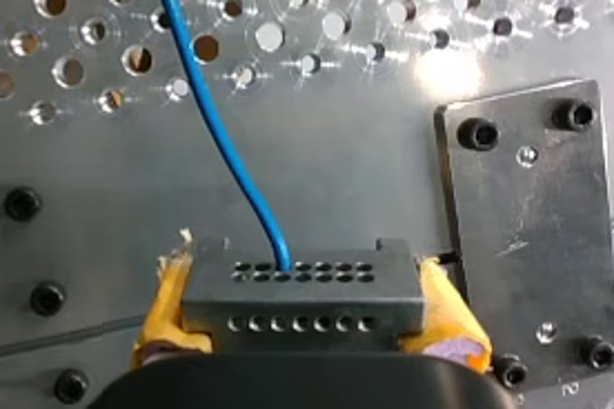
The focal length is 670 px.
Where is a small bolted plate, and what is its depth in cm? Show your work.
Position in the image: (526, 187)
Opposite edges: (515, 95), (555, 383)
Apparent size = sqrt((555 - 515)^2 + (383 - 95)^2) = 291 px
True size: about 9.9 cm
Distance = focal length * true size / apparent size = 670 * 9.9 / 291 = 22.8 cm
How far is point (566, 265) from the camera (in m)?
0.220
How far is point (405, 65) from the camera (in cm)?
20.6
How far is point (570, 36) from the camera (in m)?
0.210
